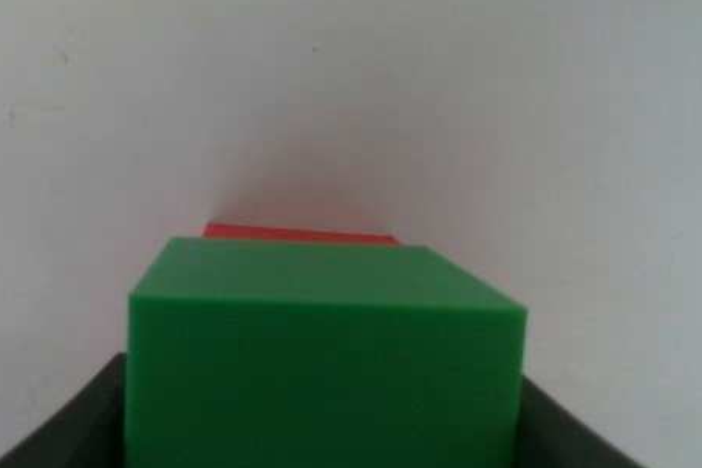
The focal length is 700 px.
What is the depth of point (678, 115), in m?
0.185
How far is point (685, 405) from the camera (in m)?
0.196
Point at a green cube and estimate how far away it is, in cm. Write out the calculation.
Position in the image: (327, 391)
Opposite edges: (127, 366), (521, 366)
Apparent size = 521 − 127 = 394 px
Actual size ≈ 5.3 cm
Distance = focal length × actual size / apparent size = 700 × 5.3 / 394 = 9.4 cm
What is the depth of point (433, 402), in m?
0.094
